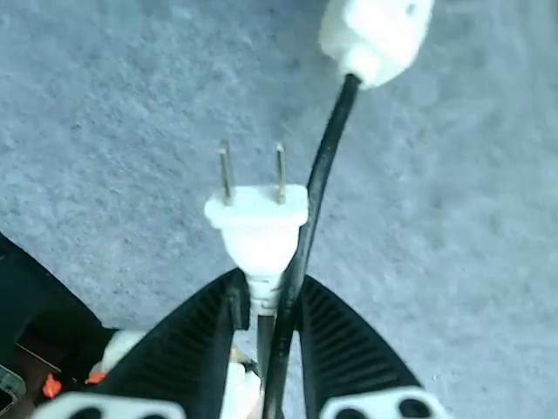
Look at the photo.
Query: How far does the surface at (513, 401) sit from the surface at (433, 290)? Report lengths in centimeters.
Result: That's roughly 12.1 cm.
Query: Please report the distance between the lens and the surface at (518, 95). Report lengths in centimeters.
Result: Around 16.7 cm.
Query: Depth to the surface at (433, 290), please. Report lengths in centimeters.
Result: 22.1 cm, roughly.
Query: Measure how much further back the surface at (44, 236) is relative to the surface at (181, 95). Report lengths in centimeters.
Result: Roughly 3.9 cm farther from the camera.
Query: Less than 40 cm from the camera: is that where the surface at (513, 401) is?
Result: Yes.
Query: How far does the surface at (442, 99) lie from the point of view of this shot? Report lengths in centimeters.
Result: 16.8 cm.
